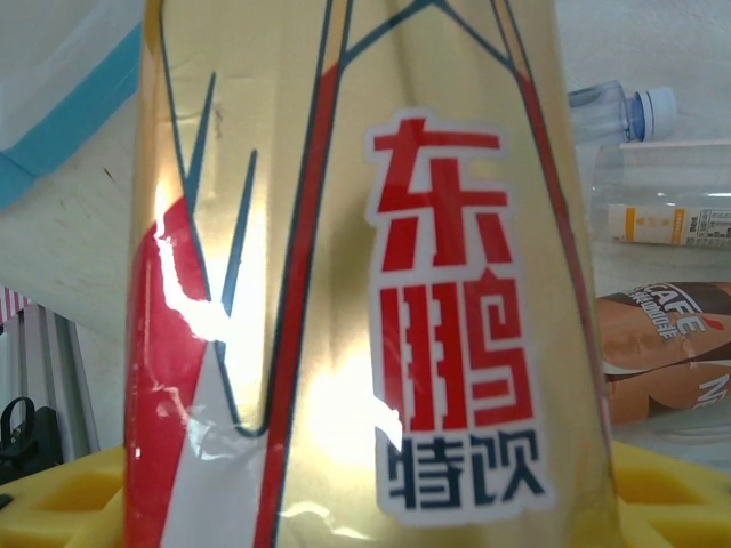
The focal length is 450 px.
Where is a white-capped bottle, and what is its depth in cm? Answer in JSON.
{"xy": [658, 193], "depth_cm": 23.9}
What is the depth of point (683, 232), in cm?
24.1
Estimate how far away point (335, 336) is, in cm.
5.6
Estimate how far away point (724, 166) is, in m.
0.226
